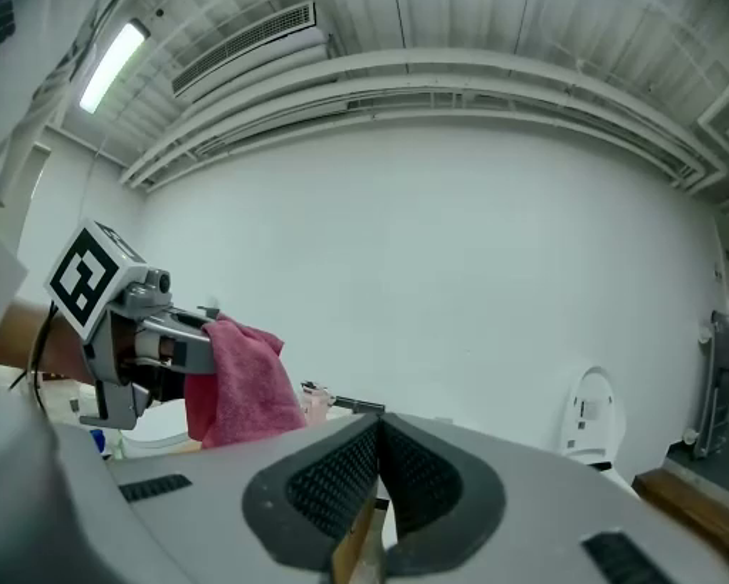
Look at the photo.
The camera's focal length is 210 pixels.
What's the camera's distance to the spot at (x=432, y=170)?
About 1.251 m.
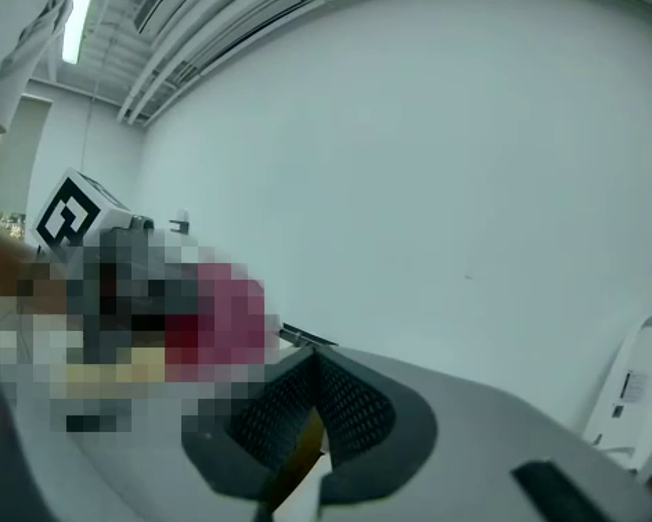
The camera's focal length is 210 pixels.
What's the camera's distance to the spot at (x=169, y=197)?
About 1.583 m.
